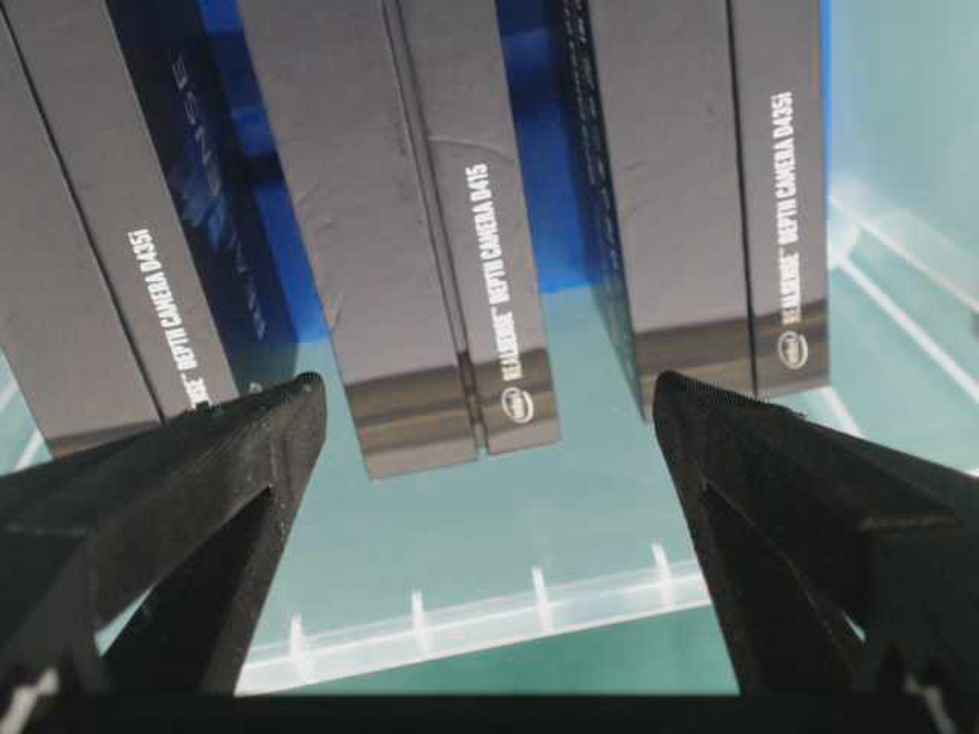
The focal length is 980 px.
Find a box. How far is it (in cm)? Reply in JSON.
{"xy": [776, 34], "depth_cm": 22.1}
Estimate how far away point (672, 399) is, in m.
0.155
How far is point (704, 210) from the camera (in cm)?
24.1
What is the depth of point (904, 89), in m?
0.293
